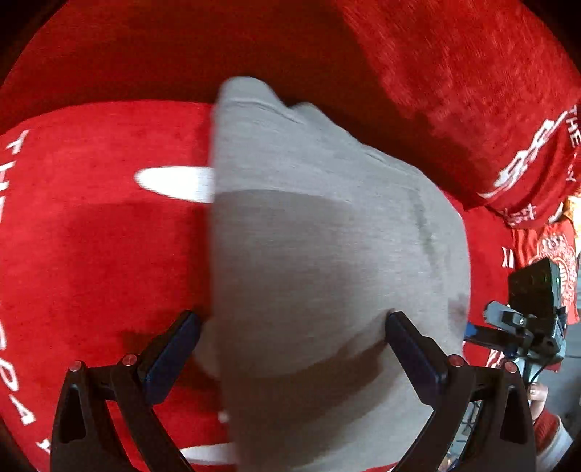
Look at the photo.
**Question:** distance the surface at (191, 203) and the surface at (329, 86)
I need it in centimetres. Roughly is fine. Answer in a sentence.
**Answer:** It's about 12 cm.

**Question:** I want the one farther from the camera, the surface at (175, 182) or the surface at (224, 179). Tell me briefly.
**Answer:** The surface at (175, 182), I'd say.

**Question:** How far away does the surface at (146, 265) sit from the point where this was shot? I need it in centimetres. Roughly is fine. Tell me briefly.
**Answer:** About 12 cm from the camera.

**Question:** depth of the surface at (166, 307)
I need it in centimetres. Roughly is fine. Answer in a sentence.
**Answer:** It's 12 cm away.

